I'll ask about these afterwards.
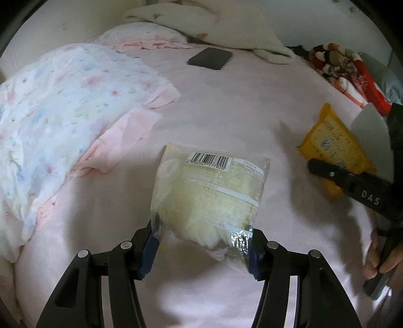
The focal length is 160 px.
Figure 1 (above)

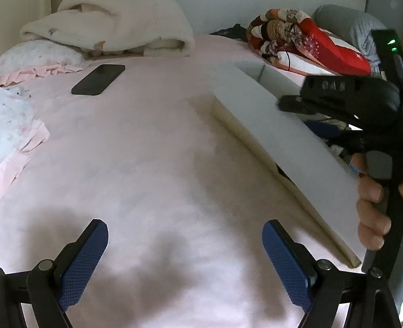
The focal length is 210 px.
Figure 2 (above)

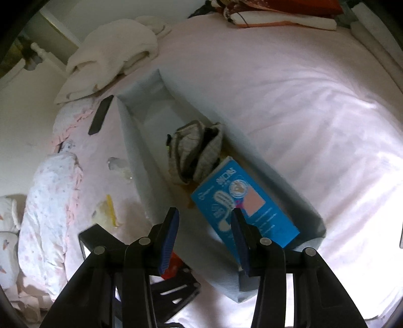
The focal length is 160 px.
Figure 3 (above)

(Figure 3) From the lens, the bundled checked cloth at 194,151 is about 169 millimeters away.
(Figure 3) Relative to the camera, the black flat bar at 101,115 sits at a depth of 456 millimeters.
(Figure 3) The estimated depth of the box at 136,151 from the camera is 204 millimeters.
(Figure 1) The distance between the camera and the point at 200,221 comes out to 83 millimeters.
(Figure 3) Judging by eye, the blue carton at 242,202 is 139 millimeters from the camera.
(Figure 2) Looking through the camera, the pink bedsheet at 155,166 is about 267 millimeters away.
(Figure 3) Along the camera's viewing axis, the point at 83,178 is 388 millimeters out.
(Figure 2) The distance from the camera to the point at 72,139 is 284 millimeters.
